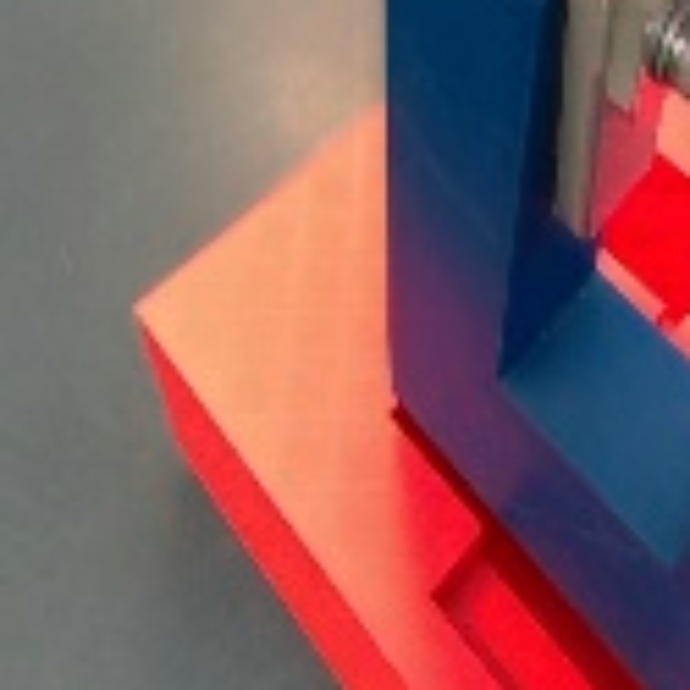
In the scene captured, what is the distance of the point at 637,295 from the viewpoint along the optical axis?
0.707 ft

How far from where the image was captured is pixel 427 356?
0.587ft

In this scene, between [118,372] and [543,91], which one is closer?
[543,91]

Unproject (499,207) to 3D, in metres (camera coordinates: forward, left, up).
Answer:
(0.137, -0.025, 0.017)

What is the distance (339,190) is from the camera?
240mm

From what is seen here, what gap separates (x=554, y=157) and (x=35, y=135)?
258 millimetres

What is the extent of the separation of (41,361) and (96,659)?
3.22 inches

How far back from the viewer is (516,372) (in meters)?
0.164

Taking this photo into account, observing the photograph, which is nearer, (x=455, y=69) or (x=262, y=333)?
(x=455, y=69)

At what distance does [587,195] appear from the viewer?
131 mm

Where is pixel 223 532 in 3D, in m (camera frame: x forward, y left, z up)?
(0.256, 0.034, -0.040)

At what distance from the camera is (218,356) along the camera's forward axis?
217 mm

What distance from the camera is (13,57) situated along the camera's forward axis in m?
0.362

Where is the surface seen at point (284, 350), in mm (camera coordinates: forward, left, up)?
(217, 14, -1)

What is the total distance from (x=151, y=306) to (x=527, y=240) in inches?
4.56

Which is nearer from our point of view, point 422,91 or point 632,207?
point 422,91

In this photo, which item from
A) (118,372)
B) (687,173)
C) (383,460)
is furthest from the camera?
(118,372)

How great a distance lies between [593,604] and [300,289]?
9.6 centimetres

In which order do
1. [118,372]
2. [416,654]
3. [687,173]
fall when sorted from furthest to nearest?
[118,372] > [687,173] > [416,654]

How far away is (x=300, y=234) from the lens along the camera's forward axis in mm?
234

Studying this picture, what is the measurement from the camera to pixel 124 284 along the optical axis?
0.302 m

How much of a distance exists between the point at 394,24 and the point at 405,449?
0.085 m

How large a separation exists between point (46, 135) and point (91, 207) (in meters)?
0.037
